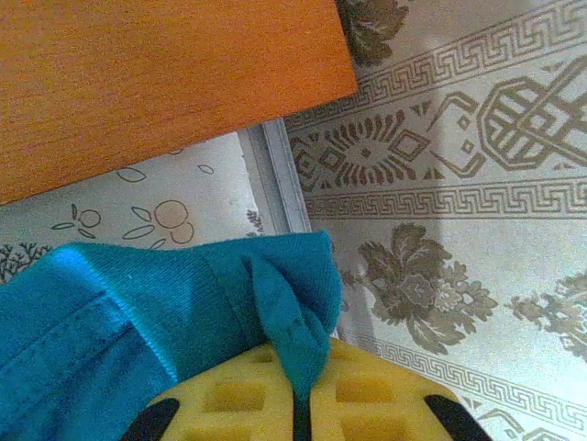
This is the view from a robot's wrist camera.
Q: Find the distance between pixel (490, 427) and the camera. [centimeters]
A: About 16.9 cm
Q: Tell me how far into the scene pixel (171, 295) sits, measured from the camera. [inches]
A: About 3.2 in
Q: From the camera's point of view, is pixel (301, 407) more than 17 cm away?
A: No
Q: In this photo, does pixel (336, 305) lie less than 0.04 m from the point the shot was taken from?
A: No
